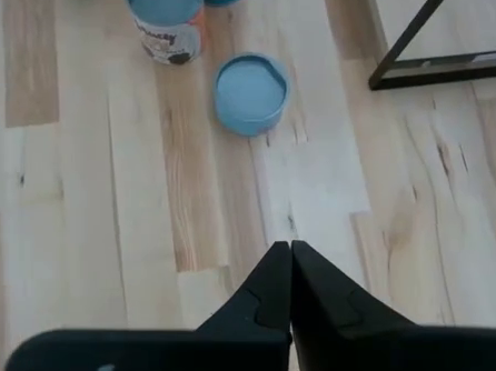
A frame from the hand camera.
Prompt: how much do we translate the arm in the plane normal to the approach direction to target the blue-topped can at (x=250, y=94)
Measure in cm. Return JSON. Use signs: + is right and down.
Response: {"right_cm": -1.2, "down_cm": -2.9}

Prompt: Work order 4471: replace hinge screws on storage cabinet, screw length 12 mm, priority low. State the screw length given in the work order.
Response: 12 mm

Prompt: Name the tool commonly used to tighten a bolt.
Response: A wrench

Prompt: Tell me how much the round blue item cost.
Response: The photo can't show what it cost, so I can't tell.

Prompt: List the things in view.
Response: Round blue objects, labelled can, black frame, gripper, wooden surface

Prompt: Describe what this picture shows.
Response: A dark gripper points at a pale wooden surface with a round blue object, a labelled can and part of a black frame near the top.

